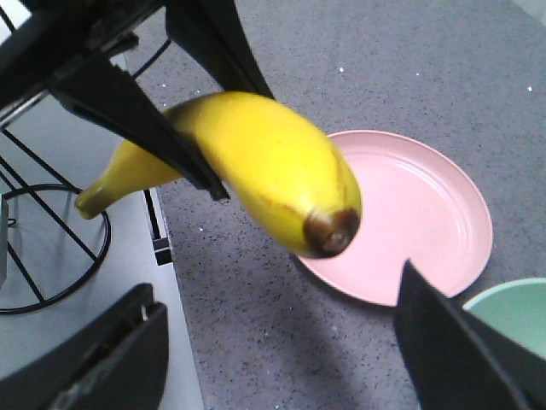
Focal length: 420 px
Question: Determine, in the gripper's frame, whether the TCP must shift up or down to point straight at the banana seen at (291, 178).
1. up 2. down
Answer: 1.

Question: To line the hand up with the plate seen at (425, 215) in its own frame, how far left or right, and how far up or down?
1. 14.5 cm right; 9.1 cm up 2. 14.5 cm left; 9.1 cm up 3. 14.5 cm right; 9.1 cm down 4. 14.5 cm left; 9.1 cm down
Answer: 3.

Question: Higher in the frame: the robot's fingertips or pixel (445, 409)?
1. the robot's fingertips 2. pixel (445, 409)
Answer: 1.

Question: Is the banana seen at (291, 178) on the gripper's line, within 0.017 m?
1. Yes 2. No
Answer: 2.

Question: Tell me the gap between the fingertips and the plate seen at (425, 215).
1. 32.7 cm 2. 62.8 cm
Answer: 1.

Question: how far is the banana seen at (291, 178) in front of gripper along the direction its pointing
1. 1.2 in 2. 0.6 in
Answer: 2.

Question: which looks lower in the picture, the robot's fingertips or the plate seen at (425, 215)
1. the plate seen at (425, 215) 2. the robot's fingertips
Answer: 2.

